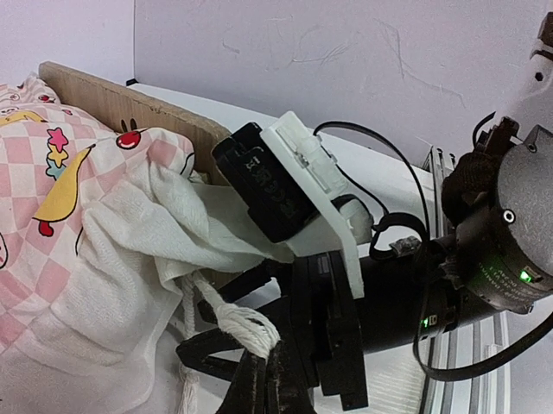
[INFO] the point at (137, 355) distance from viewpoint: 143 millimeters
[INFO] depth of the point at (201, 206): 138 millimeters
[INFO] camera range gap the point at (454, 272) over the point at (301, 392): 60 millimeters
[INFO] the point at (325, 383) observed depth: 113 millimeters
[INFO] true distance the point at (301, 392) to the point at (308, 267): 89 millimeters
